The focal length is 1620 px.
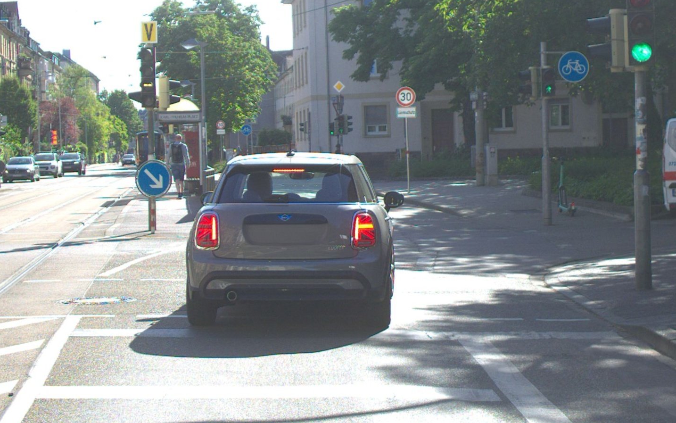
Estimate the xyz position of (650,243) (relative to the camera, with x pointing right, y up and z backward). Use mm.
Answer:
(4631, -465, -24026)

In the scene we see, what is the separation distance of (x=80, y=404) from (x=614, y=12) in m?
26.4

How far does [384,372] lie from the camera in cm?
1095

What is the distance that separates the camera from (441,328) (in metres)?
13.5

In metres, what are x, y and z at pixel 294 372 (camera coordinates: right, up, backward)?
(-0.29, -1.07, -10.89)

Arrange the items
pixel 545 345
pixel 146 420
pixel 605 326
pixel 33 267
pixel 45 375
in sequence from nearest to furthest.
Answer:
pixel 146 420 → pixel 45 375 → pixel 545 345 → pixel 605 326 → pixel 33 267

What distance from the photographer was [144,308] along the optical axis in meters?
14.8

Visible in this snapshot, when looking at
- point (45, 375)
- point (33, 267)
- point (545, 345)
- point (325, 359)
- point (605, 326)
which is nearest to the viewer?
point (45, 375)

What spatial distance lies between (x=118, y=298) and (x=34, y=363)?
464 centimetres

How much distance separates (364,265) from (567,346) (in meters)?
1.68

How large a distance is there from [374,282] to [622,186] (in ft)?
74.9

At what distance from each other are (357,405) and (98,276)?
30.9 ft

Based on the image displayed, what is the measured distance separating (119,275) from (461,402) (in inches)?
366

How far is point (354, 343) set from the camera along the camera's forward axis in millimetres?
12559

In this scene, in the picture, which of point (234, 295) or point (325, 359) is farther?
point (234, 295)

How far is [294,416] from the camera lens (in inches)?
359

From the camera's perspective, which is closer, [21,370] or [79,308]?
[21,370]

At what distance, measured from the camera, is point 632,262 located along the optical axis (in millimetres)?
20363

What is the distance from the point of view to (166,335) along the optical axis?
12.7 m

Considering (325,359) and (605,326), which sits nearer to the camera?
(325,359)

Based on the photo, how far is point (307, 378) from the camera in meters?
10.6

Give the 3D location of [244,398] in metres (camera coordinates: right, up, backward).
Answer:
(-0.57, -1.13, -9.83)

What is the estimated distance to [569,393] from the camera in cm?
1034
